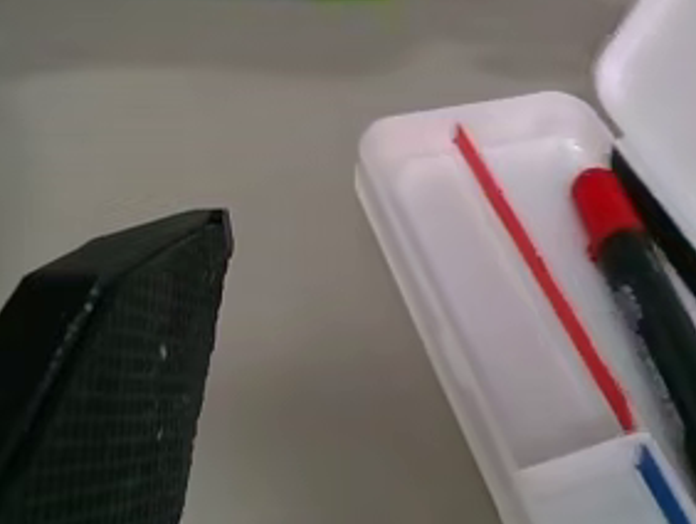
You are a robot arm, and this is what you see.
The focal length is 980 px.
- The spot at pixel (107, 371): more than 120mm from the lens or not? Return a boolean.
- false
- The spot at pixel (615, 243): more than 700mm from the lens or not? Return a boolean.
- false
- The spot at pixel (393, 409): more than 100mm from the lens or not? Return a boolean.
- true
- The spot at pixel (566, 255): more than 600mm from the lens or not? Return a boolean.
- false
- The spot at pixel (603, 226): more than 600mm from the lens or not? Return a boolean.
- false
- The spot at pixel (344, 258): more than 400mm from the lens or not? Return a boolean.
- false
